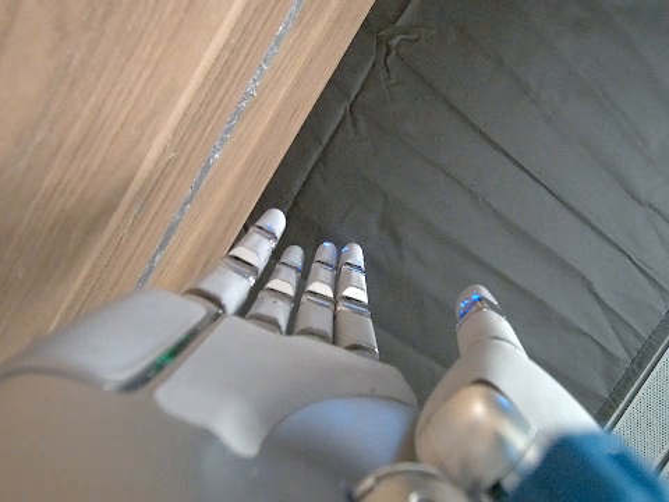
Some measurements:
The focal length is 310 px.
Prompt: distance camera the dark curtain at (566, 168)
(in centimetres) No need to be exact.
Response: It's 55 centimetres away.

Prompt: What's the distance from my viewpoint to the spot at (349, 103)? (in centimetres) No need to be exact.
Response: The depth is 54 centimetres.

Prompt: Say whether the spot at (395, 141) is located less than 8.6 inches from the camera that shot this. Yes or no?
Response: No

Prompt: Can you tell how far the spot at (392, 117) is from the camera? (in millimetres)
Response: Its depth is about 539 millimetres.

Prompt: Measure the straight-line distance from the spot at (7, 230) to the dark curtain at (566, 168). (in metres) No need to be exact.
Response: About 0.72 metres apart.

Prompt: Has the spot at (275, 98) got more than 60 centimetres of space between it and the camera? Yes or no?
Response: No

